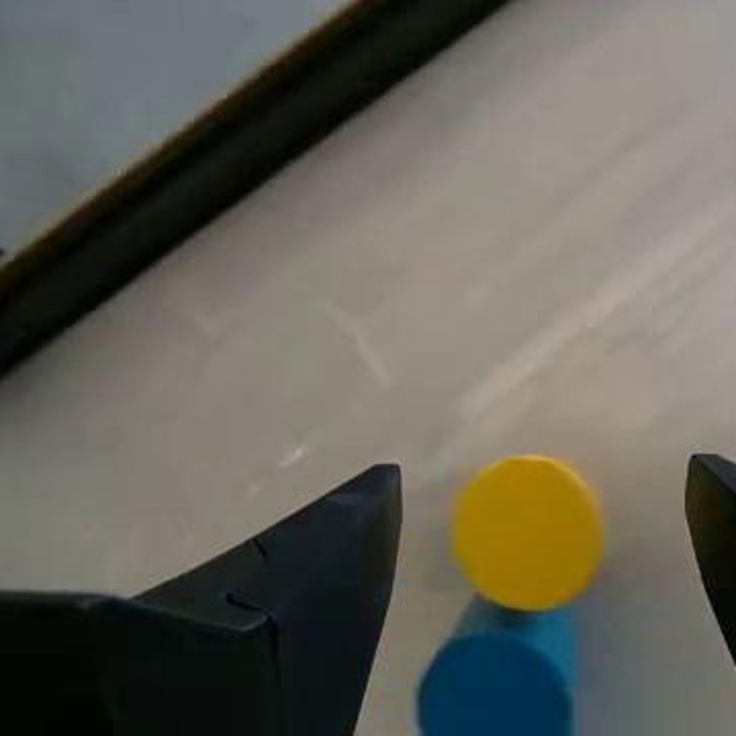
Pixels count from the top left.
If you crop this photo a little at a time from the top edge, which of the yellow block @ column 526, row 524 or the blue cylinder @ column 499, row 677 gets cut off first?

The yellow block

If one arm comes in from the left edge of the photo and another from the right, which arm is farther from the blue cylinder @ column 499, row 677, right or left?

Left

